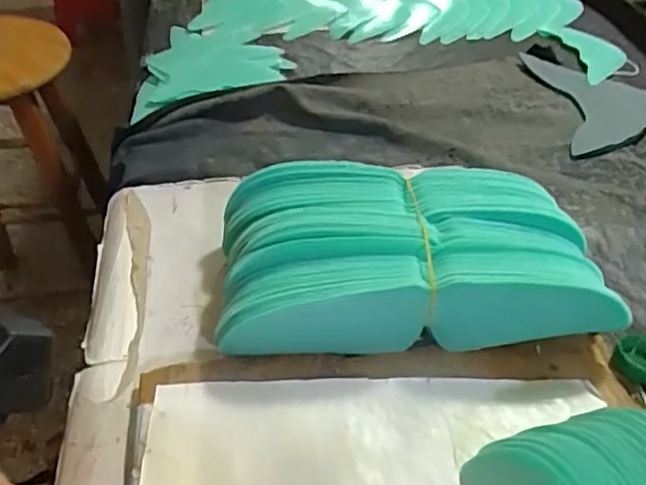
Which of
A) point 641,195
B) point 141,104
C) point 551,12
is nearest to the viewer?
point 641,195

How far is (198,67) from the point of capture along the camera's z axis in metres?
0.615

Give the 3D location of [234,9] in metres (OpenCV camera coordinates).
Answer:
(-0.110, -0.288, 0.754)

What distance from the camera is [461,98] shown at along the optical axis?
23.30 inches

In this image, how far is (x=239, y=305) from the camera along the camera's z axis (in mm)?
350

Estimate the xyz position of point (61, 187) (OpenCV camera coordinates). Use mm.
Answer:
(-481, -102, 1144)

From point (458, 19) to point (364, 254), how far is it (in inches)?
17.67

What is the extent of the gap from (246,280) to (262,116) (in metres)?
0.243

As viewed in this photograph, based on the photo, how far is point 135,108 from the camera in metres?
0.558

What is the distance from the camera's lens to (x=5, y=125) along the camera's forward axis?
1.837 metres

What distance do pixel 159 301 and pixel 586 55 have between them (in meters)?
0.530

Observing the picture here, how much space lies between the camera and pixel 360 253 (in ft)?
1.191

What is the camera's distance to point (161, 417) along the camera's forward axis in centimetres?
33.8

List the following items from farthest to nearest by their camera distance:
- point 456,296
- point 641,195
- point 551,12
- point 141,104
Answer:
1. point 551,12
2. point 141,104
3. point 641,195
4. point 456,296

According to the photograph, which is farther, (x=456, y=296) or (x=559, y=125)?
(x=559, y=125)

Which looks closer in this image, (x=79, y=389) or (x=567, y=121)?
(x=79, y=389)

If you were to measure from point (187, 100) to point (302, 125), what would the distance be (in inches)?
4.12

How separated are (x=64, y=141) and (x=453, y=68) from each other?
2.729 feet

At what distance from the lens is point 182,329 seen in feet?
1.315

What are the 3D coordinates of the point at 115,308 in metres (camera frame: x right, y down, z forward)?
(-0.136, 0.043, 0.410)

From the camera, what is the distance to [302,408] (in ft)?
1.133

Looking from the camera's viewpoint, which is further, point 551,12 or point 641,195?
point 551,12

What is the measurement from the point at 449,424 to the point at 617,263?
0.194 m
